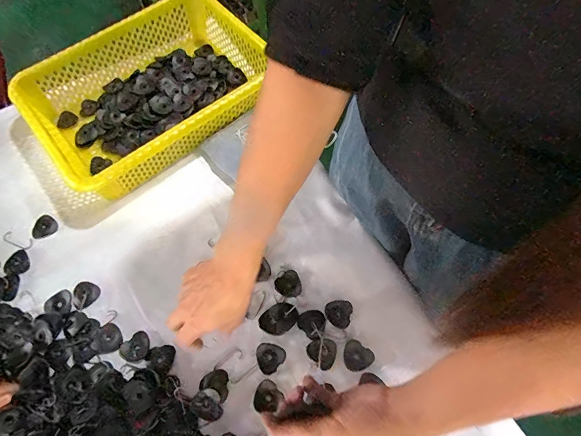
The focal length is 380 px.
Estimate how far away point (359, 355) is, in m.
0.462
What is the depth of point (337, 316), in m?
0.484
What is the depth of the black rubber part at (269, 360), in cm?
46.1
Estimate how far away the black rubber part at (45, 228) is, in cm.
55.8
